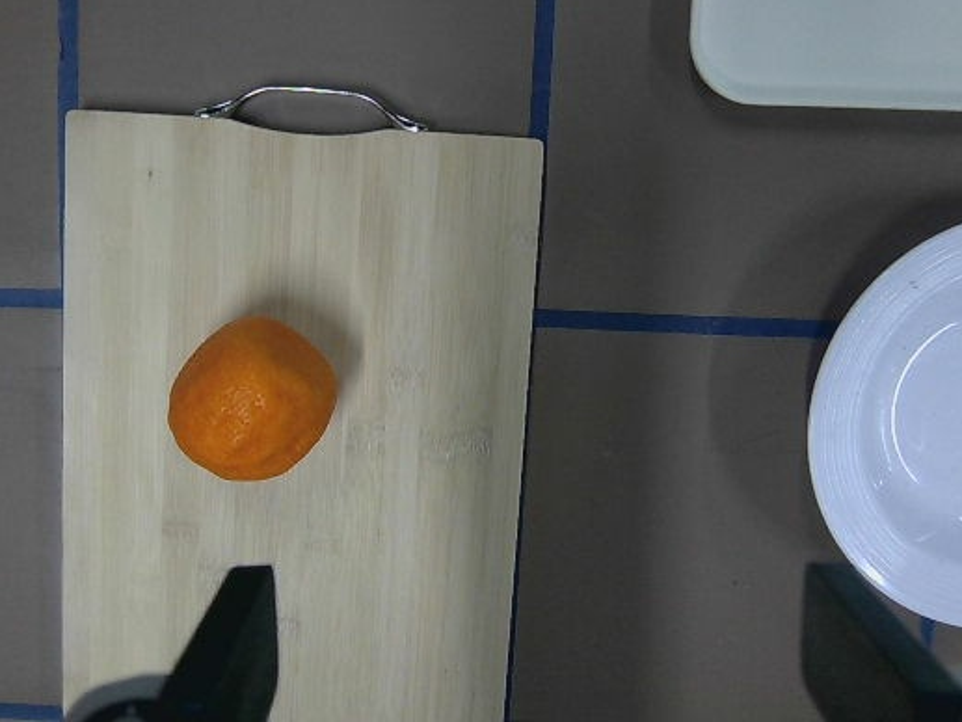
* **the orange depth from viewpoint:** 38.8 cm
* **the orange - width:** 7.6 cm
